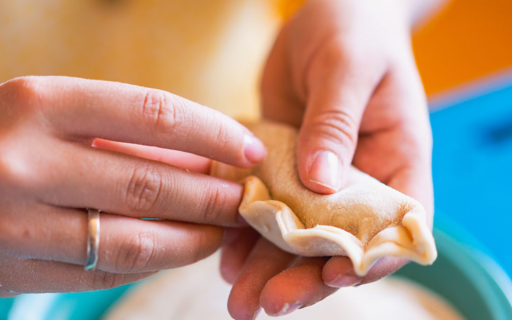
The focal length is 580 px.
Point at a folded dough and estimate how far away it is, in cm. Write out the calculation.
Location: (331, 215)
Endpoints: (212, 164), (436, 253)
Span in the image = √((436 − 212)² + (253 − 164)²) = 241 px
Physical span ≈ 8.5 cm
Depth = focal length × physical span / span in the image = 580 × 8.5 / 241 = 20.5 cm
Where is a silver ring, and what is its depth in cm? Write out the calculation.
Location: (92, 238)
Endpoints: (91, 270), (94, 209)
Span in the image = √((94 − 91)² + (270 − 209)²) = 61 px
Physical span ≈ 2.1 cm
Depth = focal length × physical span / span in the image = 580 × 2.1 / 61 = 20.0 cm
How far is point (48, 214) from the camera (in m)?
0.19
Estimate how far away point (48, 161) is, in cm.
18.7
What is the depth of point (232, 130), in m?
0.21
